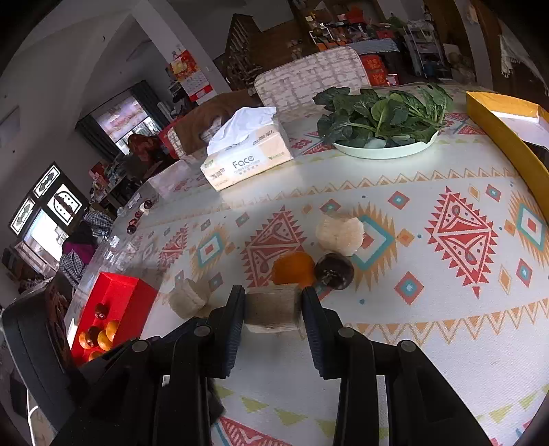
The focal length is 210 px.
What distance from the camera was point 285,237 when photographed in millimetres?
214

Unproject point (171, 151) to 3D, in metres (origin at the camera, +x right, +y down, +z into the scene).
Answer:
(-1.403, -1.196, 2.551)

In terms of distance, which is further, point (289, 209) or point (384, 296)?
point (289, 209)

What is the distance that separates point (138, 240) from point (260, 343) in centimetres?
41.9

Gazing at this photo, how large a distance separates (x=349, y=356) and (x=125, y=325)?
0.268m

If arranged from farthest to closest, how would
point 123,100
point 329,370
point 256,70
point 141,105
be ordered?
point 141,105
point 123,100
point 256,70
point 329,370

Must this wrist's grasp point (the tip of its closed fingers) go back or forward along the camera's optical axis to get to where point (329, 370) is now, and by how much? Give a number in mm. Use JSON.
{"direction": "back", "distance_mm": 65}

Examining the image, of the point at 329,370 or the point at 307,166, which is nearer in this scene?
the point at 329,370

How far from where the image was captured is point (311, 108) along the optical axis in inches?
17.22

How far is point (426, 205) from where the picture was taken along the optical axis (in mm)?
154

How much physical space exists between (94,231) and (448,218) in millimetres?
1433

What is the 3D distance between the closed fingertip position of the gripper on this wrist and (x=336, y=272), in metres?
0.047

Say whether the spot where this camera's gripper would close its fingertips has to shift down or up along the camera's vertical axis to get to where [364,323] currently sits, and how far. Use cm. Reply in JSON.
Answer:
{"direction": "down", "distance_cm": 2.3}

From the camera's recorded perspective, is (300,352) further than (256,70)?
No

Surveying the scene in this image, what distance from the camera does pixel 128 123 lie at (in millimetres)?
4406

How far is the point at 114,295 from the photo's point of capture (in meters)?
0.323

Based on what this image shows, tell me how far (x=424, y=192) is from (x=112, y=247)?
2.470 feet

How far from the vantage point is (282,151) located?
0.954ft

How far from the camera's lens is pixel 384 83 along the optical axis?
55.95 inches

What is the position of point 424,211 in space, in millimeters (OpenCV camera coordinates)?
(138, -23, 152)

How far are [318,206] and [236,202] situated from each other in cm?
13.1

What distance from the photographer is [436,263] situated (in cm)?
12.2

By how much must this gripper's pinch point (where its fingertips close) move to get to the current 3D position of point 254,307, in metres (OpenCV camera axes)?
(-0.010, 0.004, -0.015)

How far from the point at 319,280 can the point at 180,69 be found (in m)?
2.808

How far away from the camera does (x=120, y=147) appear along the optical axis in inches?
169.16

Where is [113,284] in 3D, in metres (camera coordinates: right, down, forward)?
(-0.338, 0.103, 0.350)

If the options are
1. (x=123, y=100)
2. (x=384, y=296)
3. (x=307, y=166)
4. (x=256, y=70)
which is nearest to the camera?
(x=384, y=296)
